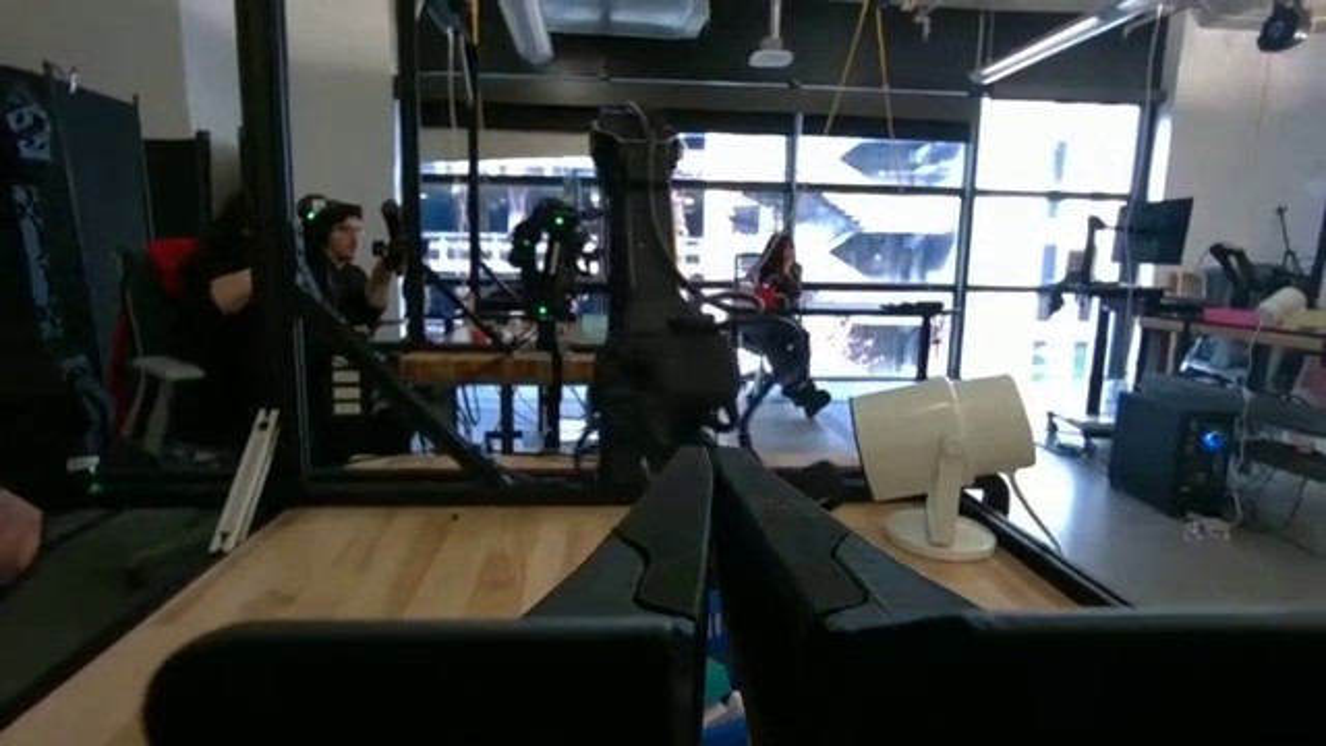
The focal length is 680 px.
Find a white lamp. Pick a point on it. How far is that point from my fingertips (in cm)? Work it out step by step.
Where the fingertips would meet: at (724, 481), depth ≈ 10.9 cm
White lamp: at (941, 427), depth ≈ 61.2 cm
Ahead = object depth - fingertip depth = 61.2 - 10.9 = 50.3 cm
Right of the fingertips ≈ 24.6 cm
Down from the fingertips ≈ 3.7 cm
Distance = √(ahead² + right² + down²) = √(50.3² + 24.6² + 3.7²) = 56.1 cm
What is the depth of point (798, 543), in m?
0.072
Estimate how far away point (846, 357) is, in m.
4.249
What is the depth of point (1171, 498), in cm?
294.2
